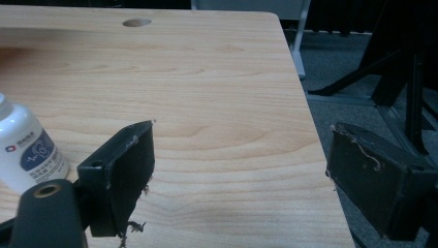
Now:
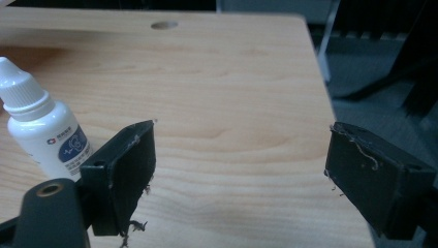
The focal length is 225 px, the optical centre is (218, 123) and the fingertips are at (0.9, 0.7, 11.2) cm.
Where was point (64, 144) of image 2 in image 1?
[27, 151]
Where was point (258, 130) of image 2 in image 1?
[236, 126]
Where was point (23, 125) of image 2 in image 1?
out of view
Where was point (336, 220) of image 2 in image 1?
[315, 210]
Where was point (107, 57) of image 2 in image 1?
[76, 56]
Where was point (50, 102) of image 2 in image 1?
[6, 106]
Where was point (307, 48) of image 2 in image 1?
[282, 43]
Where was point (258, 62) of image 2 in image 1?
[234, 58]
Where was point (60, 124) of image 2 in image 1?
[21, 129]
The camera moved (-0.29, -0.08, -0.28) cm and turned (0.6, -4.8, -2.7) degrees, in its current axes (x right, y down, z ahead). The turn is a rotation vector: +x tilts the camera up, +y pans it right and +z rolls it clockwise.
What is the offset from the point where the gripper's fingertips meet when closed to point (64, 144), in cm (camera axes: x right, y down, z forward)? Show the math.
Match in image 1: (27, 151)
Lens distortion: small
With the camera's turn undone = (27, 151) rotated by (-0.6, 4.8, 2.7) degrees = (56, 143)
Disparity in x = 56 - 64 = -8 px, too small to triangulate
Depth: about 13.3 cm
Right of the camera = (x - centre x) * depth / focal length = (64 - 218) * 13.3 / 225 = -9.1 cm
Down from the camera = (y - centre y) * depth / focal length = (144 - 123) * 13.3 / 225 = 1.2 cm
Offset = (right, down, depth) - fingertips = (-9.1, 1.2, 13.3) - (0.9, 0.7, 11.2) = (-10.0, 0.5, 2.1) cm
Would closing now pinch that exact spot? no
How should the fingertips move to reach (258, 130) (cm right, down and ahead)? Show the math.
Match in image 1: (236, 126)
Lens distortion: small
With the camera's turn undone = (236, 126) rotated by (-0.6, 4.8, 2.7) degrees = (255, 130)
Disparity in x = 255 - 258 = -3 px, too small to triangulate
Depth: about 19.0 cm
Right of the camera = (x - centre x) * depth / focal length = (258 - 218) * 19.0 / 225 = 3.4 cm
Down from the camera = (y - centre y) * depth / focal length = (130 - 123) * 19.0 / 225 = 0.6 cm
Offset = (right, down, depth) - fingertips = (3.4, 0.6, 19.0) - (0.9, 0.7, 11.2) = (2.5, -0.1, 7.8) cm
Would closing now pinch that exact spot? no
